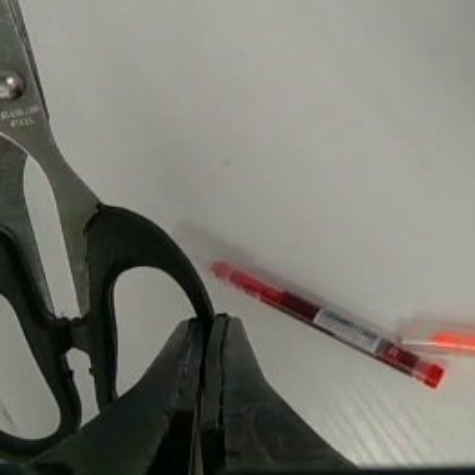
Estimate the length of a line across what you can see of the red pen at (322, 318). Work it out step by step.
Physical span ≈ 11.4 cm
Edges: (211, 263), (441, 378)
Apparent span = √((441 − 211)² + (378 − 263)²) = 257 px
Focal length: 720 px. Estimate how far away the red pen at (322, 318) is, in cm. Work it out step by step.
Distance from the camera = focal length × physical span / apparent span = 720 × 11.4 / 257 = 31.9 cm
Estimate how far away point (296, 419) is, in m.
0.092
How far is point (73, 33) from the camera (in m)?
0.373
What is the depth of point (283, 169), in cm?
32.5
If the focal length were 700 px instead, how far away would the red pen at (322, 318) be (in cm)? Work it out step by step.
Distance from the camera = focal length × physical span / apparent span = 700 × 11.4 / 257 = 31.1 cm
